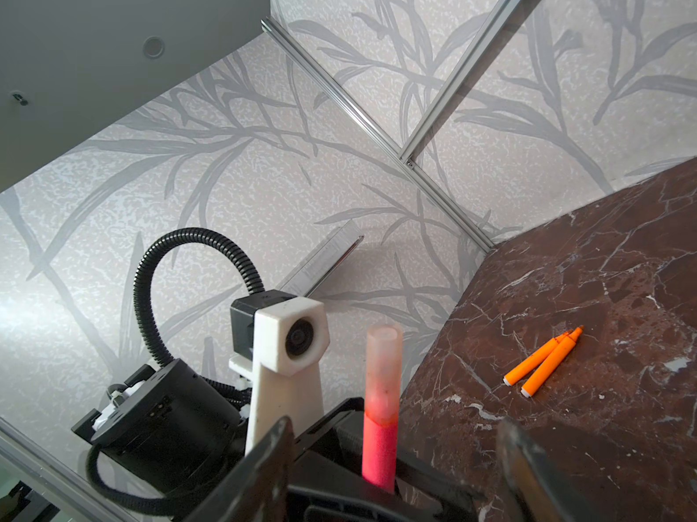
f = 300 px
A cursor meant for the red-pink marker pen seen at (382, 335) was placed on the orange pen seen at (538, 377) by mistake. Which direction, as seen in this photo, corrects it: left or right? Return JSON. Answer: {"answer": "left"}
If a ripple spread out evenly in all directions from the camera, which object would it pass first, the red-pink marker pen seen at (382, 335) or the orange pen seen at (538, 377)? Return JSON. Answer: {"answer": "the red-pink marker pen"}
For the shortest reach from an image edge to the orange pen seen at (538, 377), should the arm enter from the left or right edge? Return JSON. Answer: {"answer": "right"}
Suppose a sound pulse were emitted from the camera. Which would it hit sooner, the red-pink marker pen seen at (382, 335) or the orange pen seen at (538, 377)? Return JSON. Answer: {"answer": "the red-pink marker pen"}
